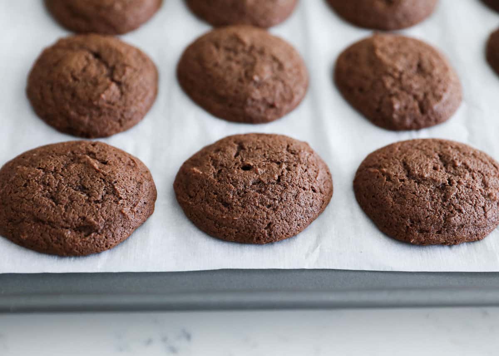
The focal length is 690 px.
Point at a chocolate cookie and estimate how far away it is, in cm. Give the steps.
Position in the image: (254, 187)
Opposite edges: (175, 192), (332, 184)
Size in pixels = sqrt((332 - 175)^2 + (192 - 184)^2) = 157 px
Actual size: about 6.4 cm
Distance from the camera = focal length * actual size / size in pixels = 690 * 6.4 / 157 = 28.1 cm
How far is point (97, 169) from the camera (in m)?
0.279
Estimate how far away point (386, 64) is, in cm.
32.0
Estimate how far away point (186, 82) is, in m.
0.318
